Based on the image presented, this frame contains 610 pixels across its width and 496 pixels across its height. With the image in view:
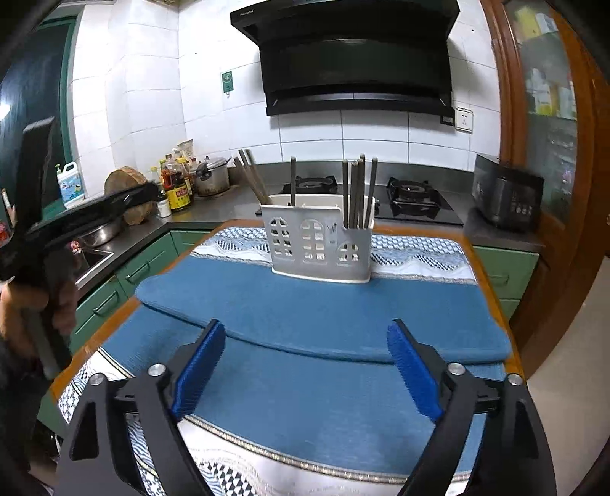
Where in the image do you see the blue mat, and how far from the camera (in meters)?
(325,305), 0.379 meters

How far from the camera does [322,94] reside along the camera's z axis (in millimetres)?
903

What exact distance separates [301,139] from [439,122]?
0.704 m

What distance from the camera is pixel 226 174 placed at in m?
1.191

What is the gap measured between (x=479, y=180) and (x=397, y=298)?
701mm

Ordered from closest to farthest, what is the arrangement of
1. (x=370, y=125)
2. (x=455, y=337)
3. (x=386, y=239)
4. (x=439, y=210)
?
(x=455, y=337) < (x=386, y=239) < (x=439, y=210) < (x=370, y=125)

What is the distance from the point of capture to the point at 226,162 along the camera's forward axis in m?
1.179

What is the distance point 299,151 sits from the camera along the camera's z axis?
44.69 inches

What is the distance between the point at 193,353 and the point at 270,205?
1.094 feet

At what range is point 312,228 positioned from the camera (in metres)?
0.383

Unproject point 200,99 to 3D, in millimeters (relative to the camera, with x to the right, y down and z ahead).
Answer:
(-628, -969, 1080)

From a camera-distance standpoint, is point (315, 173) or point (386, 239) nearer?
point (386, 239)

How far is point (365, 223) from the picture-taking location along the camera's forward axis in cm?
36.0

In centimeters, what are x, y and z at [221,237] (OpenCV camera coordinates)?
(-23.1, -6.1, 62.9)

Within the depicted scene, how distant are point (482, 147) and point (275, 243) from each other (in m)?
1.152

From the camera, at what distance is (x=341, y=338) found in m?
0.312

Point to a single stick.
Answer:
(292, 179)

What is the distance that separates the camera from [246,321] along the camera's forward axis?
35.7cm

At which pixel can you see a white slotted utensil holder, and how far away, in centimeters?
(321,248), 40.1 centimeters

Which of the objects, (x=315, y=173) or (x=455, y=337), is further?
(x=315, y=173)

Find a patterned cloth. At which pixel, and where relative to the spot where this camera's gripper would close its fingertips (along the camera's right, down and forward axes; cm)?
(419, 248), offset (25.9, -6.1, 35.6)
